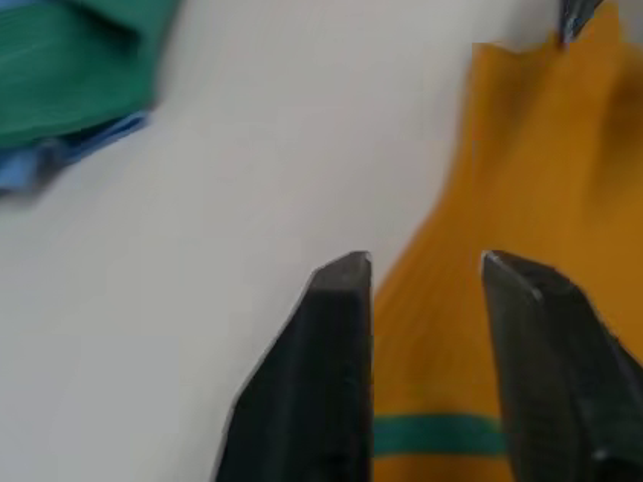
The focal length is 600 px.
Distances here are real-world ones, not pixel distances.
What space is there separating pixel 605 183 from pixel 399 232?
0.067 metres

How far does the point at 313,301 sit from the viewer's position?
78 mm

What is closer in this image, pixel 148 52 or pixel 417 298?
pixel 417 298

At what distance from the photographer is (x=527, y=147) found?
0.193 metres

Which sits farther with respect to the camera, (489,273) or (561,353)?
(489,273)

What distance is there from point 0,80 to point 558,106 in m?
0.186

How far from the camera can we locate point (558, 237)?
170mm

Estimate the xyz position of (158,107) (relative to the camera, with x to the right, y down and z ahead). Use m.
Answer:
(-0.060, -0.050, 0.227)

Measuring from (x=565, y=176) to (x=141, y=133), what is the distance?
14.6cm

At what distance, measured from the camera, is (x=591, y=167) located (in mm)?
186

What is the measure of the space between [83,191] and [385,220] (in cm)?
9.9

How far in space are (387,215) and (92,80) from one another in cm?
11.5

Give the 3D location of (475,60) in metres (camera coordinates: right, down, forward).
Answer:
(0.058, -0.068, 0.221)

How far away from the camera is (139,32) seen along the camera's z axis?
230 millimetres

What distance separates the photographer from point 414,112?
21.6cm

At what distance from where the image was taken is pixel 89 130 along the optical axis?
0.700ft

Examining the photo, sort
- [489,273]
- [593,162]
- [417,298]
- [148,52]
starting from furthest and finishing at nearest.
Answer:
1. [148,52]
2. [593,162]
3. [417,298]
4. [489,273]

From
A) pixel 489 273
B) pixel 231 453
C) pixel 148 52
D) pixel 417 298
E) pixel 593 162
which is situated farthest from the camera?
pixel 148 52

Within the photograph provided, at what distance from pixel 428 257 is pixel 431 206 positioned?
26 mm

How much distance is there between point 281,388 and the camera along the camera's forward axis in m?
0.068

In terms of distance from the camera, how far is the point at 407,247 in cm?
17.6

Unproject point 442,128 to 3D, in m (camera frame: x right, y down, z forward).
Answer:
(0.043, -0.040, 0.210)

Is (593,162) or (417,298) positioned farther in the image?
(593,162)
